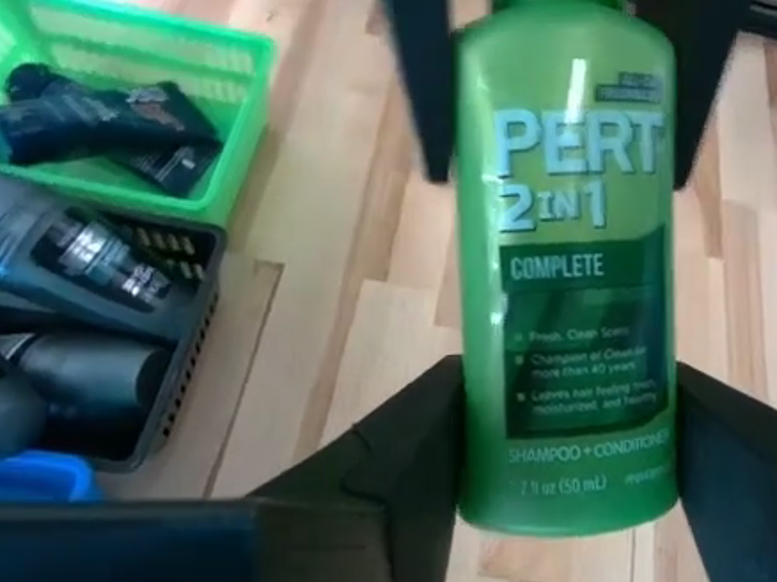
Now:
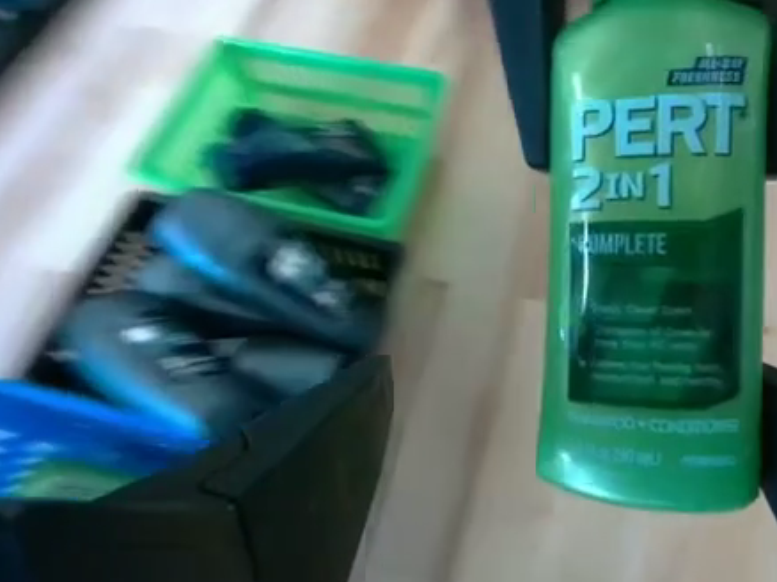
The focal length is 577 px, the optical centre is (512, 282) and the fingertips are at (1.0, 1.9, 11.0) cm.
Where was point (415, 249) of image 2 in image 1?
[245, 228]
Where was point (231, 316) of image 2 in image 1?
[13, 309]
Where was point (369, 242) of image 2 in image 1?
[184, 225]
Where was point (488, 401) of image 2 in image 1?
[325, 387]
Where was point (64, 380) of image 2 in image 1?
out of view
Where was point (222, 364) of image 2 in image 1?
out of view
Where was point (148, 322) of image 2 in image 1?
out of view
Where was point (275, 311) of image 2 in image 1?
[69, 302]
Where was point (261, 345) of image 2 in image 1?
[54, 340]
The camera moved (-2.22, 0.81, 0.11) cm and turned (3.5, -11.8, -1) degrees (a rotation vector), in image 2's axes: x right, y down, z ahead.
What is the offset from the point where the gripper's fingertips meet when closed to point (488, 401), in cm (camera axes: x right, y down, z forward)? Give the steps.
Match in image 1: (325, 387)
Lens distortion: small
Without the rotation = (325, 387) rotated by (-3.5, 11.8, 1) degrees = (446, 416)
Parallax in x = 446 − 488 = -42 px
Pixels from centre = 446 − 512 = -66 px
Depth = (focal length × move right − pixels from centre × move ahead) / parallax = (577 × (-2.22) − (-66) × 0.11) / (-42) = (-1280.94 − (-7.26)) / (-42) = -1273.68 / (-42) = 30.3 cm
Right of the camera = (x − centre x) × depth / focal length = (488 − 512) × 30.3 / 577 = -1.3 cm
Down from the camera = (y − centre y) × depth / focal length = (401 − 282) × 30.3 / 577 = 6.2 cm
Offset = (right, down, depth) − fingertips = (-1.3, 6.2, 30.3) − (1.0, 1.9, 11.0) = (-2.3, 4.3, 19.3) cm
If I closed now, would that point be between the fingertips? no
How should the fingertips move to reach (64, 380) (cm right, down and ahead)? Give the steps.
Match in image 1: out of view, so can't triangulate
Depth by eye ≈ 26.0 cm
Right of the camera ≈ -20.5 cm
Down from the camera ≈ 4.5 cm
Offset = (right, down, depth) − fingertips = (-20.5, 4.5, 26.0) − (1.0, 1.9, 11.0) = (-21.5, 2.6, 15.0) cm
If I closed now, would that point be between the fingertips? no
